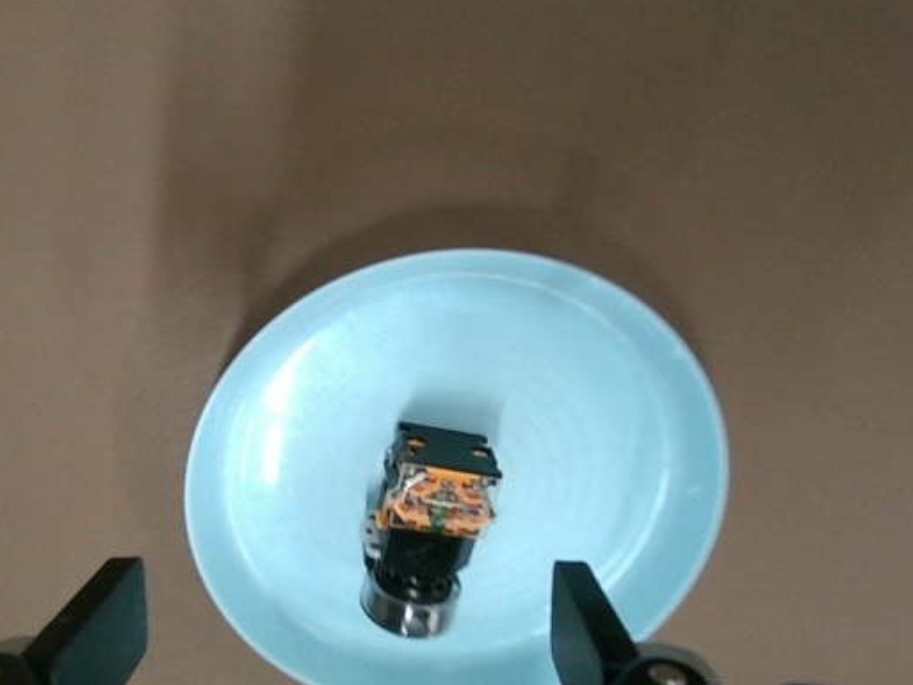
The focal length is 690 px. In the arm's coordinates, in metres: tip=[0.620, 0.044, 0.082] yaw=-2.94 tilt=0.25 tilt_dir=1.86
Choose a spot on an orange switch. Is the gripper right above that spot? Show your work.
Orange switch: at (435, 516)
Going straight down, the gripper lands at: (358, 444)
Offset right in the picture ≈ 0.025 m
Offset up in the picture ≈ -0.014 m
Picture right, in the arm's axes = (cos(yaw), sin(yaw)) = (cos(-2.94), sin(-2.94)) = (-0.980, -0.200)
Picture up, in the arm's axes = (-sin(yaw), cos(yaw)) = (0.200, -0.980)
Move = offset right × picture right + offset up × picture up = 0.025 × (-0.980, -0.200) + (-0.014) × (0.200, -0.980) = (-0.027, 0.009) m
Target = tip + move = (0.620, 0.044) + (-0.027, 0.009) = (0.593, 0.053) m
Distance to move = √((-0.027)² + 0.009²) = 0.028 m
Lined up (within 0.02 m)? 0.028 ≥ 0.02, so no
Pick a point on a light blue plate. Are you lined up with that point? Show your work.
Light blue plate: at (584, 374)
Going straight down, the gripper lands at: (358, 444)
Offset right in the picture ≈ 0.076 m
Offset up in the picture ≈ 0.024 m
Picture right, in the arm's axes = (cos(yaw), sin(yaw)) = (cos(-2.94), sin(-2.94)) = (-0.980, -0.200)
Picture up, in the arm's axes = (-sin(yaw), cos(yaw)) = (0.200, -0.980)
Move = offset right × picture right + offset up × picture up = 0.076 × (-0.980, -0.200) + 0.024 × (0.200, -0.980) = (-0.070, -0.039) m
Target = tip + move = (0.620, 0.044) + (-0.070, -0.039) = (0.550, 0.005) m
Distance to move = √((-0.070)² + (-0.039)²) = 0.080 m
Lined up (within 0.02 m)? 0.080 ≥ 0.02, so no
